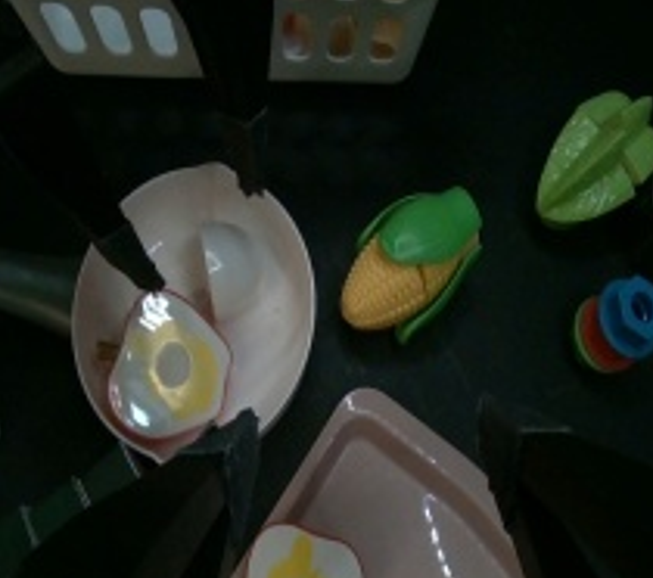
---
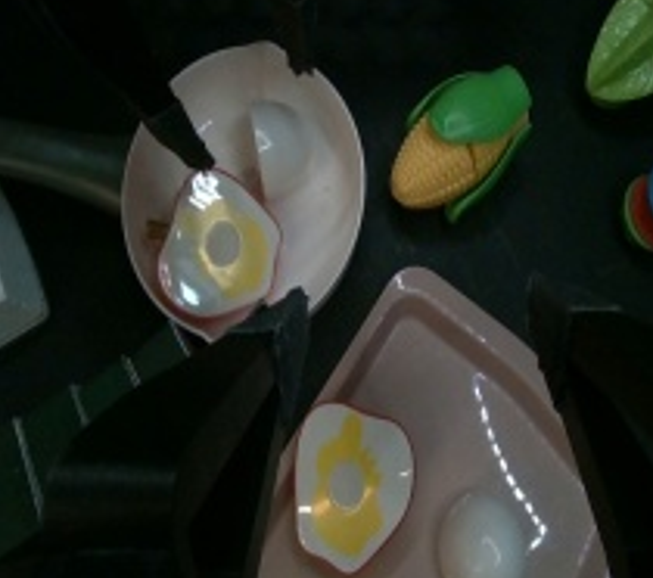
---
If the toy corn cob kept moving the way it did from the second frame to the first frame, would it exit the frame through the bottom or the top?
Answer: The bottom
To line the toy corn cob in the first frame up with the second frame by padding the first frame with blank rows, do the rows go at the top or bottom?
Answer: Bottom
